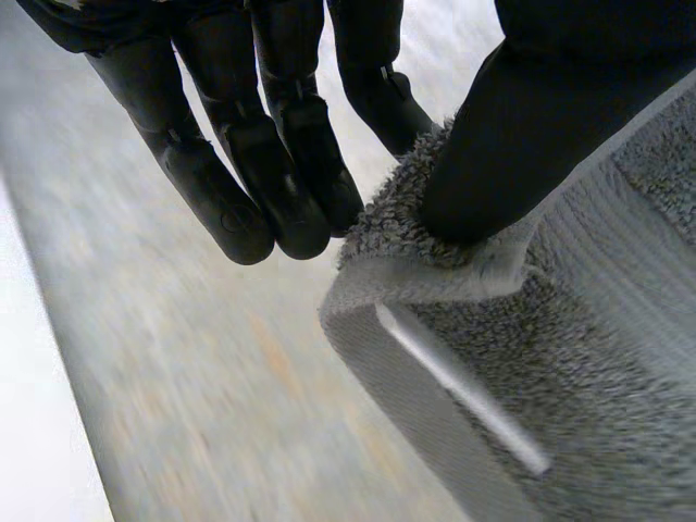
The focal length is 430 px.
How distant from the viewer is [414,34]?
0.633 m

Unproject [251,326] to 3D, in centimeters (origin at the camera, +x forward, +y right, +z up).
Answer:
(51.2, -11.7, -7.5)

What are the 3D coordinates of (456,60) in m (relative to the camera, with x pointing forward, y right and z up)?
(0.606, 0.153, 0.292)

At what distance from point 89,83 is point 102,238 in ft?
0.985

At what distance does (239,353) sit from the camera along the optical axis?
500mm

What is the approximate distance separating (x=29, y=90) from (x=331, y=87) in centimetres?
50.5

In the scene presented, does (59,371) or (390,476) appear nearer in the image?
(390,476)

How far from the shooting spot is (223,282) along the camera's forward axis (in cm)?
54.1

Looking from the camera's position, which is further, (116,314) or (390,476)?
(116,314)

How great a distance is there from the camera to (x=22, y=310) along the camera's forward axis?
1.756 feet

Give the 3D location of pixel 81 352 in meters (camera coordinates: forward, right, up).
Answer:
(0.528, -0.334, -0.110)

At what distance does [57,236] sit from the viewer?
23.52 inches

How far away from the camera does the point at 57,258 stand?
23.01 inches

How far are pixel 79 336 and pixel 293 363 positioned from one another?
0.282 metres

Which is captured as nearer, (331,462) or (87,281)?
(331,462)

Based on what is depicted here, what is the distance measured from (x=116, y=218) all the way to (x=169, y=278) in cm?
13.4

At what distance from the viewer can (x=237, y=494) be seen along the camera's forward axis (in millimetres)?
442

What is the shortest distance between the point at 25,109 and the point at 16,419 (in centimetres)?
51.0

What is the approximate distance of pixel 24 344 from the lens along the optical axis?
1.679 ft

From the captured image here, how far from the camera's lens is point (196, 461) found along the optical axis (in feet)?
1.511

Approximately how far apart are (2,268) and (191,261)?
24.7 centimetres
